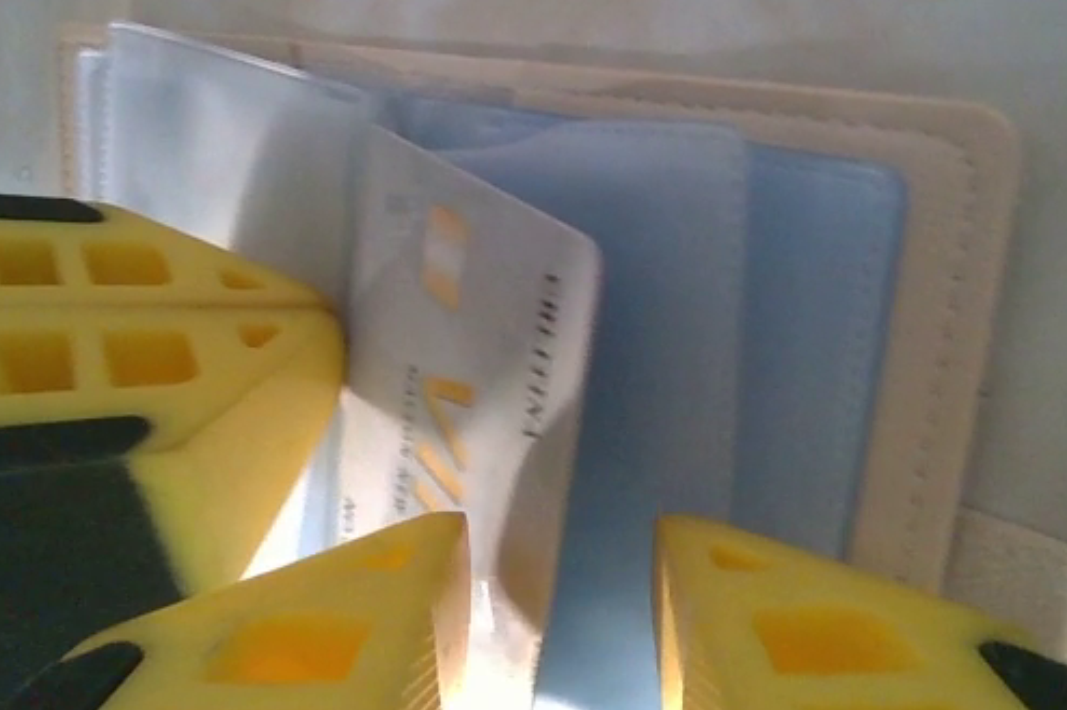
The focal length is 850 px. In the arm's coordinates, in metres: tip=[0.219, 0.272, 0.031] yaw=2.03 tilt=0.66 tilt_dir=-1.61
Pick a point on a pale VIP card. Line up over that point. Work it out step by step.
Pale VIP card: at (474, 290)
Spot straight below the gripper: (564, 555)
Offset right in the picture ≈ -0.016 m
Offset up in the picture ≈ 0.027 m
Picture right, in the arm's axes = (cos(yaw), sin(yaw)) = (cos(2.03), sin(2.03)) = (-0.443, 0.896)
Picture up, in the arm's axes = (-sin(yaw), cos(yaw)) = (-0.896, -0.443)
Move = offset right · picture right + offset up · picture up = -0.016 · (-0.443, 0.896) + 0.027 · (-0.896, -0.443) = (-0.017, -0.026) m
Goal = tip + move = (0.219, 0.272) + (-0.017, -0.026) = (0.202, 0.246) m
Distance to move = √((-0.017)² + (-0.026)²) = 0.031 m
Lined up before the move (within 0.02 m)? 0.031 ≥ 0.02, so no
